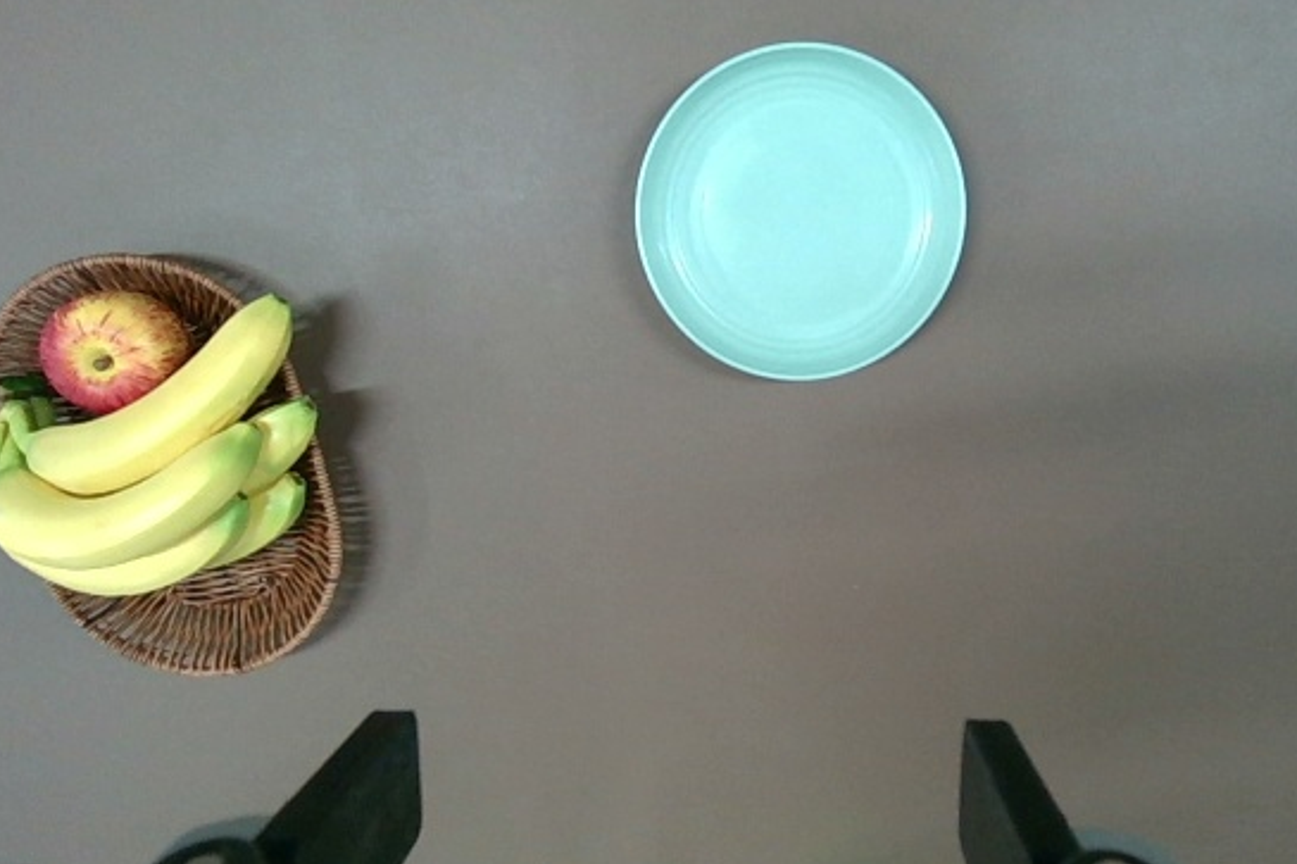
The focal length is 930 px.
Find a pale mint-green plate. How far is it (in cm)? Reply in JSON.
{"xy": [803, 182], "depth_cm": 56.9}
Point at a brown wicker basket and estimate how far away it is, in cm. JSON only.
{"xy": [232, 617], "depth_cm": 62.1}
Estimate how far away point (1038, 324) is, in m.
0.594
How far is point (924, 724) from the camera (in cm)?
65.9
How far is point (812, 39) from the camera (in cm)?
55.5
